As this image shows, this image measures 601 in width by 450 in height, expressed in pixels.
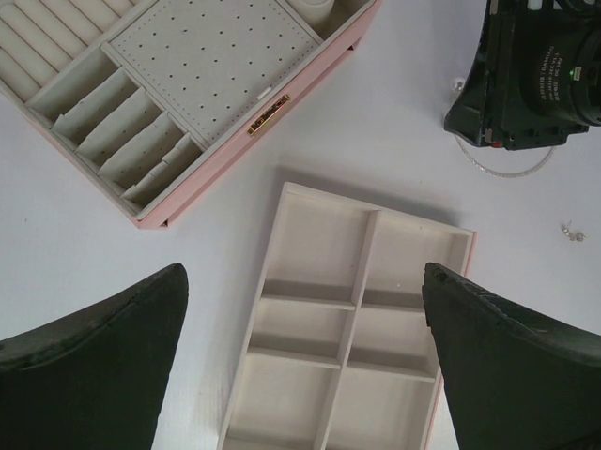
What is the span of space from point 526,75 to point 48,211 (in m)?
0.365

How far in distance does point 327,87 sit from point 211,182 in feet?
0.433

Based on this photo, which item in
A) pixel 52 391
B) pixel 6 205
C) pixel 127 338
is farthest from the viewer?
pixel 6 205

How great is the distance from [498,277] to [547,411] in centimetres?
32.8

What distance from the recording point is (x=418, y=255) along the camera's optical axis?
1.170 feet

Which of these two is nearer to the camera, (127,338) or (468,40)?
(127,338)

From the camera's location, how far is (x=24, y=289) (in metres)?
0.327

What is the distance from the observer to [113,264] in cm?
33.5

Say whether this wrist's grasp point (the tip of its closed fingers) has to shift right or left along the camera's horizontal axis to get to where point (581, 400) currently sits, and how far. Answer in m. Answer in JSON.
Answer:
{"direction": "right", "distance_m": 0.043}

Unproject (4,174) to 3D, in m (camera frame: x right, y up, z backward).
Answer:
(-0.240, 0.041, -0.328)

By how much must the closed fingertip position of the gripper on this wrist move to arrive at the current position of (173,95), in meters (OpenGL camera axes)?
(-0.086, 0.105, -0.120)

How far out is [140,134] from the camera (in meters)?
0.266

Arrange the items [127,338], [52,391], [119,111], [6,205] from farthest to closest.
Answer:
[6,205] → [119,111] → [127,338] → [52,391]

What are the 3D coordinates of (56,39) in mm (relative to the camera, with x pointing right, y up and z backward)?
(-162, 124, -270)

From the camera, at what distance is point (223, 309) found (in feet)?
1.124

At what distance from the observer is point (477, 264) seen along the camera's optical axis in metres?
0.367

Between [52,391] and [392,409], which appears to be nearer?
[52,391]

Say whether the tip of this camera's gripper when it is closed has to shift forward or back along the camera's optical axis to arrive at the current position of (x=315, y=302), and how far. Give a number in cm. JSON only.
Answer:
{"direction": "forward", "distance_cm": 17.8}

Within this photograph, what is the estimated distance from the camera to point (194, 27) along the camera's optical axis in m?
0.275

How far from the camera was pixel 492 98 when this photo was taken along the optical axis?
10.45 inches

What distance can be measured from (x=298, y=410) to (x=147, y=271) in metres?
0.173

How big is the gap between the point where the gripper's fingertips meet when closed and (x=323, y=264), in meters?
0.200

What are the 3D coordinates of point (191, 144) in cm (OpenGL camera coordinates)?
(-7.4, 5.5, -27.6)

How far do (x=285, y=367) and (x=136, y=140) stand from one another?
0.703 ft

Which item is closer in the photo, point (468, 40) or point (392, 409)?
point (392, 409)

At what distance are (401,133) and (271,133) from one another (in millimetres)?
117

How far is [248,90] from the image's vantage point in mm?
274
